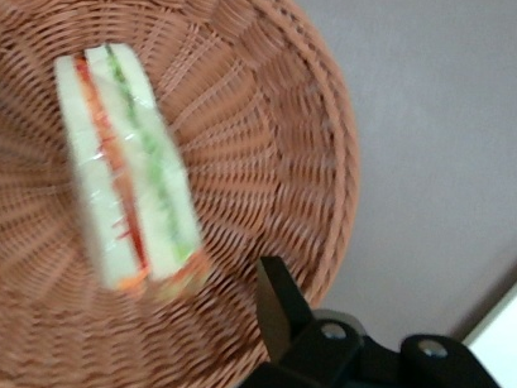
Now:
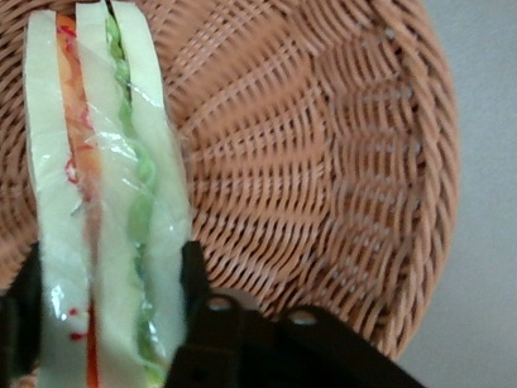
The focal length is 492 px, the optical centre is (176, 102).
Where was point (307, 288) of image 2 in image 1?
[271, 240]
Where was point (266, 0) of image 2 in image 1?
[217, 35]
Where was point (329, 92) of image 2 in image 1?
[268, 95]
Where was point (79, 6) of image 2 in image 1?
[87, 51]
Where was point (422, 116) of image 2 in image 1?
[326, 104]
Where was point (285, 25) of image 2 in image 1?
[232, 51]
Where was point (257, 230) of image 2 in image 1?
[229, 200]
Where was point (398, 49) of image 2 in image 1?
[305, 61]
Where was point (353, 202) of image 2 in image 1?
[294, 171]
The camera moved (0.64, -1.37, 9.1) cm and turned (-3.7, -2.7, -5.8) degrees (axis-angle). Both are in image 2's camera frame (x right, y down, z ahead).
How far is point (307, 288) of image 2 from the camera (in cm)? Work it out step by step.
Match in image 1: (271, 240)
Lens distortion: small
Without the rotation = (271, 240) rotated by (3.7, 2.7, 5.8) degrees = (281, 217)
Shift in y = 217 - 288 = -71 px
Pixels from centre = 217 - 102 = 115 px
Depth = (focal length * move down - pixels from centre * move ahead) / shift = (492 * (-1.37) - 115 * 9.1) / (-71) = (-674.04 - 1046.5) / (-71) = -1720.54 / (-71) = 24.2 cm
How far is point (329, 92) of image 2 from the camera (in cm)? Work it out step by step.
Match in image 1: (268, 95)
Lens distortion: small
Without the rotation = (268, 95) rotated by (3.7, 2.7, 5.8) degrees = (294, 74)
Shift in x = 294 - 329 = -35 px
Pixels from centre = 294 - 176 = 118 px
Depth = (focal length * move right - pixels from centre * move ahead) / shift = (492 * 0.64 - 118 * 9.1) / (-35) = (314.88 - 1073.8) / (-35) = -758.92 / (-35) = 21.7 cm
